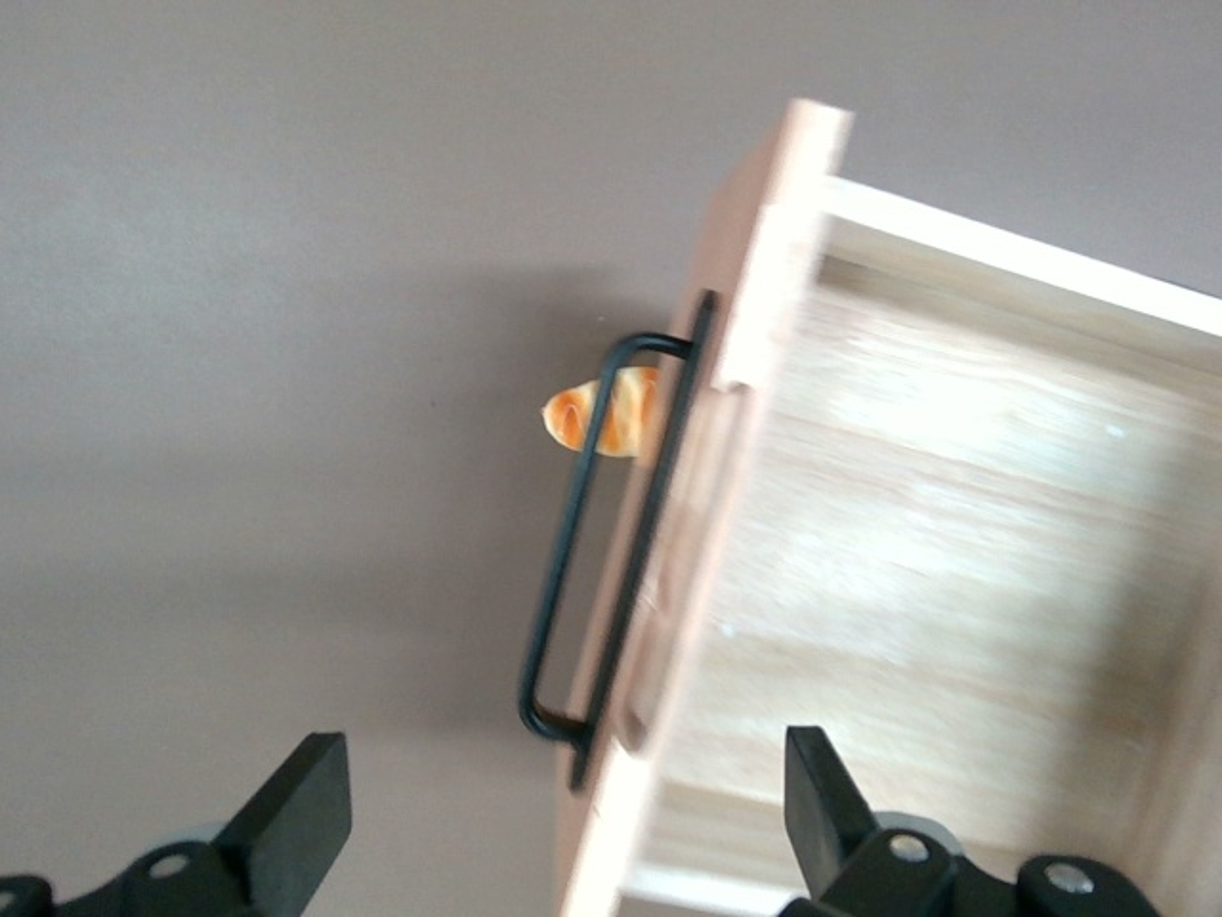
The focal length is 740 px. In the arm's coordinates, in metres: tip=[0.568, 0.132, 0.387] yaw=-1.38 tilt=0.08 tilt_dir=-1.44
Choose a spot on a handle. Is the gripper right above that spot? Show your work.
Handle: pixel (575, 501)
Where the gripper would land: (558, 537)
Offset right in the picture ≈ 0.008 m
Offset up in the picture ≈ 0.015 m
Picture right, in the arm's axes = (cos(yaw), sin(yaw)) = (cos(-1.38), sin(-1.38)) = (0.190, -0.982)
Picture up, in the arm's axes = (-sin(yaw), cos(yaw)) = (0.982, 0.190)
Move = offset right × picture right + offset up × picture up = 0.008 × (0.190, -0.982) + 0.015 × (0.982, 0.190) = (0.016, -0.005) m
Goal = tip + move = (0.568, 0.132) + (0.016, -0.005) = (0.584, 0.127) m
Distance to move = √(0.016² + (-0.005)²) = 0.017 m
Lined up (within 0.02 m)? 0.017 < 0.02, so yes
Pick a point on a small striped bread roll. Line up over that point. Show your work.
Small striped bread roll: pixel (627, 411)
Where the gripper would land: (558, 537)
Offset right in the picture ≈ 0.049 m
Offset up in the picture ≈ 0.031 m
Picture right, in the arm's axes = (cos(yaw), sin(yaw)) = (cos(-1.38), sin(-1.38)) = (0.190, -0.982)
Picture up, in the arm's axes = (-sin(yaw), cos(yaw)) = (0.982, 0.190)
Move = offset right × picture right + offset up × picture up = 0.049 × (0.190, -0.982) + 0.031 × (0.982, 0.190) = (0.040, -0.042) m
Goal = tip + move = (0.568, 0.132) + (0.040, -0.042) = (0.608, 0.090) m
Distance to move = √(0.040² + (-0.042)²) = 0.058 m
Lined up already (within 0.02 m)? 0.058 ≥ 0.02, so no
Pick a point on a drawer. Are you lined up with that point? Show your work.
Drawer: pixel (917, 575)
Where the gripper would land: (558, 537)
Offset right in the picture ≈ 0.177 m
Offset up in the picture ≈ -0.037 m
Picture right, in the arm's axes = (cos(yaw), sin(yaw)) = (cos(-1.38), sin(-1.38)) = (0.190, -0.982)
Picture up, in the arm's axes = (-sin(yaw), cos(yaw)) = (0.982, 0.190)
Move = offset right × picture right + offset up × picture up = 0.177 × (0.190, -0.982) + (-0.037) × (0.982, 0.190) = (-0.003, -0.181) m
Goal = tip + move = (0.568, 0.132) + (-0.003, -0.181) = (0.565, -0.049) m
Distance to move = √((-0.003)² + (-0.181)²) = 0.181 m
Lined up (within 0.02 m)? 0.181 ≥ 0.02, so no
